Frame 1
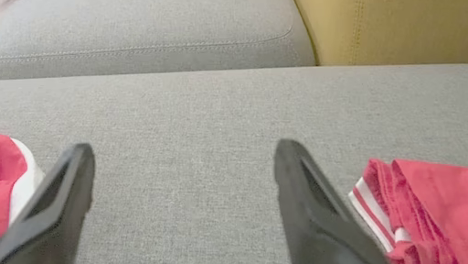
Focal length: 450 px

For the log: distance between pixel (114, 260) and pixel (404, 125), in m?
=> 0.256 m
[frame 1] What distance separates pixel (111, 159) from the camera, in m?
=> 0.350 m
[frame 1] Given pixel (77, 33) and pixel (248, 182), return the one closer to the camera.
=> Pixel (248, 182)
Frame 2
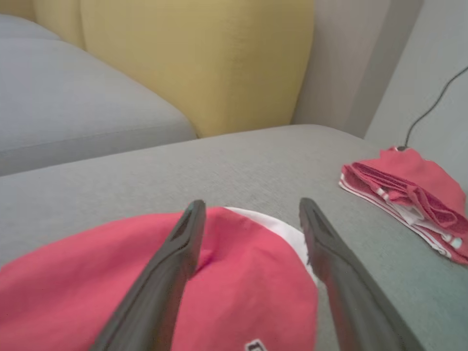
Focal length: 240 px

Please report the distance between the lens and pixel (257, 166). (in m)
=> 0.338 m
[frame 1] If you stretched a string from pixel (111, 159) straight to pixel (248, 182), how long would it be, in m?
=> 0.111 m
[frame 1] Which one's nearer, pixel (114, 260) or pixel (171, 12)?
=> Pixel (114, 260)
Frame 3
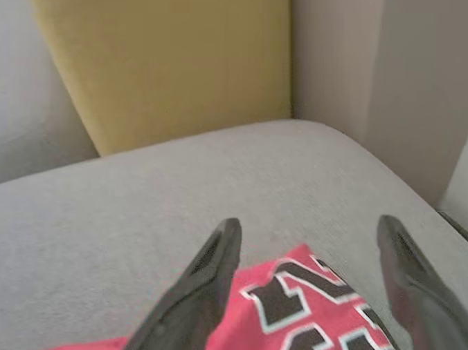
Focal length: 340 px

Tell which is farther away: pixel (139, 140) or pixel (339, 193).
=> Pixel (139, 140)
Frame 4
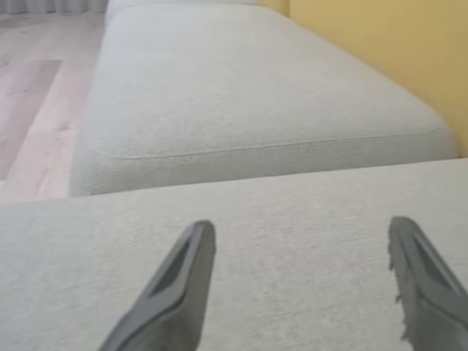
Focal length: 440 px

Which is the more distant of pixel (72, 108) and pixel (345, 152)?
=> Pixel (72, 108)
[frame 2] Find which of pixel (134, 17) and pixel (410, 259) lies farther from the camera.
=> Pixel (134, 17)
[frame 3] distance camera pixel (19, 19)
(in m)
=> 0.844 m
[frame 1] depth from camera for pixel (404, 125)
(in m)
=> 0.388 m
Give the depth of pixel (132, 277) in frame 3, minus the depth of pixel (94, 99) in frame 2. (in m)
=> -0.269 m
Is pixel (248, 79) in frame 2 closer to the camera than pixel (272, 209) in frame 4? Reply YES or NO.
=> NO
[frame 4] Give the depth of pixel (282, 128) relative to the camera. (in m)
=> 0.600 m
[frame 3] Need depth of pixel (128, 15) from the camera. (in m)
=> 0.413 m
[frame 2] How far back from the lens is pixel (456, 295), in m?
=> 0.206 m
